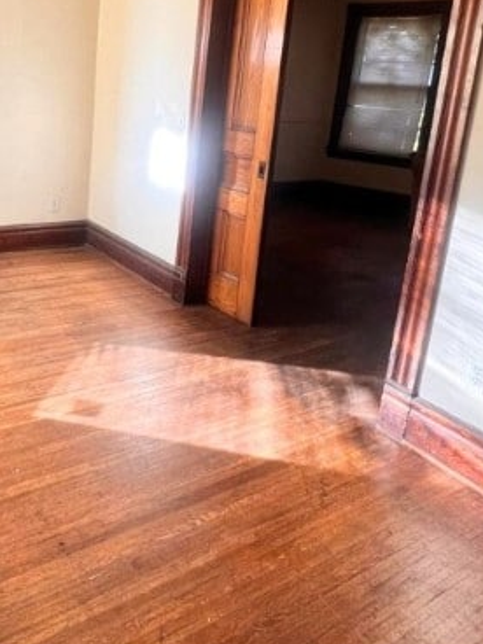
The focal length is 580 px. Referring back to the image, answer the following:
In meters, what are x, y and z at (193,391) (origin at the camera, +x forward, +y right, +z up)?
(2.85, -0.24, -0.30)

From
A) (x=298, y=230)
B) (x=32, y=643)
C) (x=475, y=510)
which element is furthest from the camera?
(x=298, y=230)

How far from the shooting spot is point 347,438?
2.67 m

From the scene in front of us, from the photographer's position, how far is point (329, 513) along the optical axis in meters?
2.22

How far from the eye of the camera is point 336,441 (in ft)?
8.65

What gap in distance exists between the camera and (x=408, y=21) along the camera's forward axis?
677 centimetres

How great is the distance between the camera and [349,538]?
2123 mm

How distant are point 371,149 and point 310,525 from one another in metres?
6.23

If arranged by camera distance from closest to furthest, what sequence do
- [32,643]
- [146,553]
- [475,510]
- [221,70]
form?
[32,643]
[146,553]
[475,510]
[221,70]

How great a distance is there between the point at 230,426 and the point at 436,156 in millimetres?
1403

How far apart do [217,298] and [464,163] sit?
6.30 ft

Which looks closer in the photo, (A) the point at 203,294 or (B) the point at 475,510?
(B) the point at 475,510

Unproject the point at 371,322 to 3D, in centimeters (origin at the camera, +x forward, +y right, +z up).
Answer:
(390, 81, 4)

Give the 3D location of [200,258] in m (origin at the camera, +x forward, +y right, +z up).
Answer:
(3.80, -0.28, 0.44)

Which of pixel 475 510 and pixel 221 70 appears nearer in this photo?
pixel 475 510

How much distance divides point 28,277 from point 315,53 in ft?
16.9

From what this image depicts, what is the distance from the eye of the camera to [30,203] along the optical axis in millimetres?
4420

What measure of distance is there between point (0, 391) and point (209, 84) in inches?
84.2

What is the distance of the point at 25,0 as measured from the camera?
12.4 ft

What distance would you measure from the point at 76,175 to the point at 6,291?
4.53ft

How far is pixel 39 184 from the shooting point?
14.5 ft

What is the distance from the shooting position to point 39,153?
431 cm

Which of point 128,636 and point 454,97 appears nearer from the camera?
point 128,636
